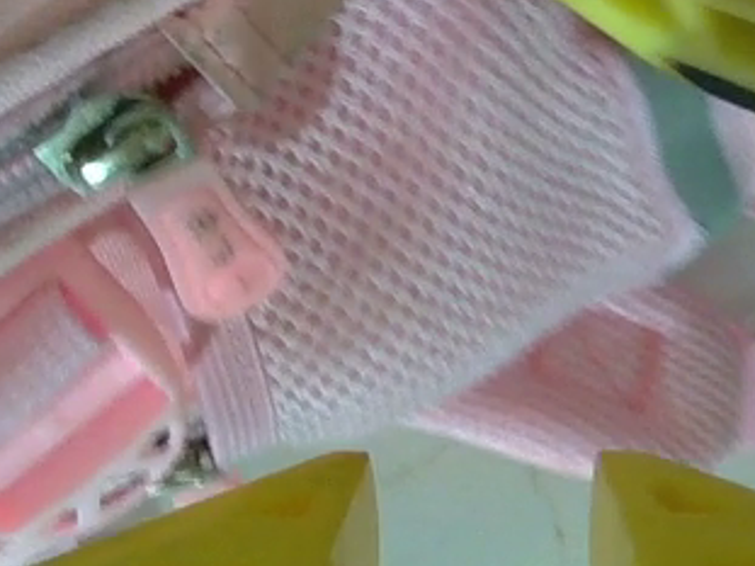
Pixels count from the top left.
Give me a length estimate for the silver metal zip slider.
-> 1.5 cm
